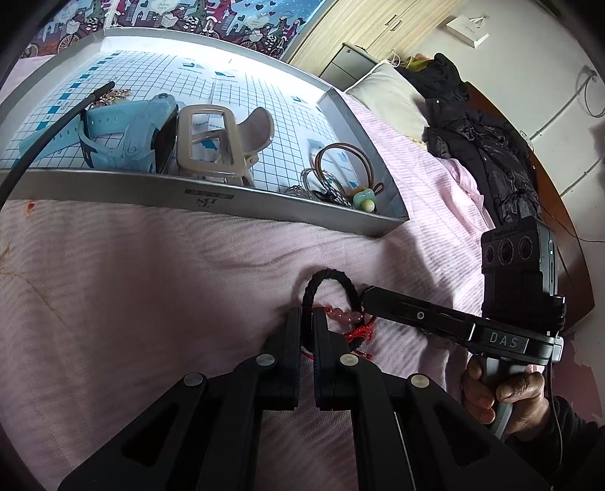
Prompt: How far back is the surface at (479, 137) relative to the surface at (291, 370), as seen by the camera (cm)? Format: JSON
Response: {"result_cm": 52.1}

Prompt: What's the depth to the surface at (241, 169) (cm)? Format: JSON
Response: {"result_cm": 10.5}

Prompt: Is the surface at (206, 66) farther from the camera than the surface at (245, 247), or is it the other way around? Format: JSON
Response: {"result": "surface at (206, 66)"}

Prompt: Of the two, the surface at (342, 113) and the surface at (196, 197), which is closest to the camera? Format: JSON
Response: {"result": "surface at (196, 197)"}

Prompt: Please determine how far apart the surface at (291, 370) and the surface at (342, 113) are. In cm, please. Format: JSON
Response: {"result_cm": 29.8}

